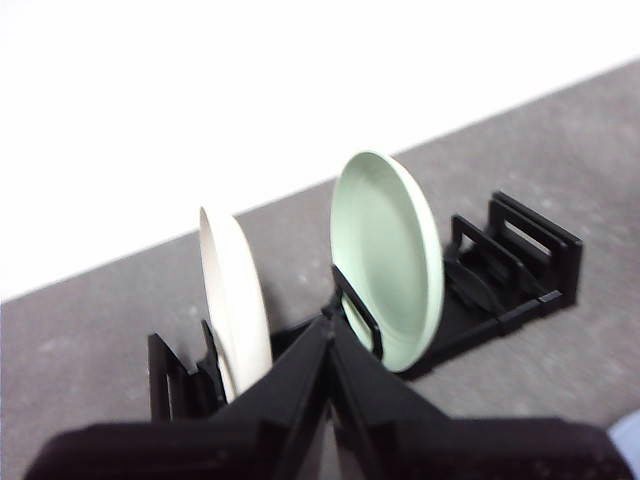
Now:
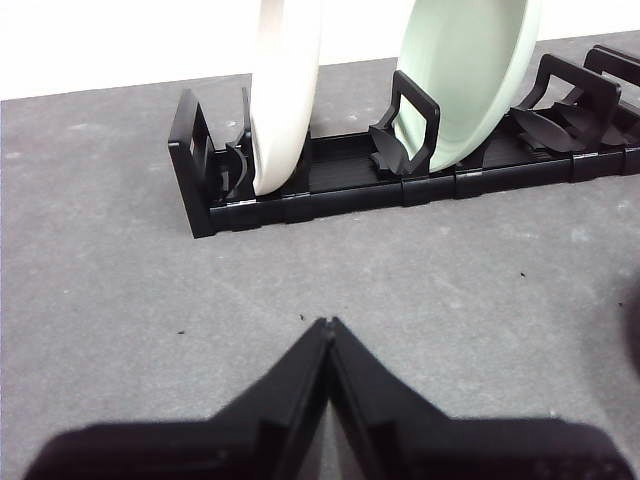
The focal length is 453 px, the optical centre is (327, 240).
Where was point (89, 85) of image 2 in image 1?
[45, 280]
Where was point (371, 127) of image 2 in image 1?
[323, 312]
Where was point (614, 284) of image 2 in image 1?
hidden
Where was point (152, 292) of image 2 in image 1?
out of view
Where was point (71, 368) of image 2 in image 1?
out of view
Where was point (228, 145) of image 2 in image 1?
[199, 366]
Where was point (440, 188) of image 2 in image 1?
hidden
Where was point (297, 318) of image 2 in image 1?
out of view
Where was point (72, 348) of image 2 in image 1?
out of view
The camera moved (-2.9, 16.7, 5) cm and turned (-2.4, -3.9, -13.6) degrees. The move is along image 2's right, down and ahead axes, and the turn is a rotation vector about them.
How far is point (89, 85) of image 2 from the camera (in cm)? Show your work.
In image 1: (45, 280)
Lens distortion: small
Without the rotation = (45, 280) rotated by (2.4, 3.9, 13.6) degrees = (87, 199)
Parallax in y = 199 − 85 = 114 px
Pixels from centre = 199 − 240 = -41 px
Depth = (focal length × move down − pixels from centre × move ahead) / parallax = (453 × 16.7 − (-41) × 5) / 114 = (7565.1 − (-205)) / 114 = 7770.1 / 114 = 68.2 cm
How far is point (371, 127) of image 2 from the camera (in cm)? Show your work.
In image 1: (323, 312)
Lens distortion: small
Without the rotation = (323, 312) rotated by (2.4, 3.9, 13.6) degrees = (339, 294)
Parallax in y = 294 − 127 = 167 px
Pixels from centre = 294 − 240 = 54 px
Depth = (focal length × move down − pixels from centre × move ahead) / parallax = (453 × 16.7 − 54 × 5) / 167 = (7565.1 − 270) / 167 = 7295.1 / 167 = 43.7 cm
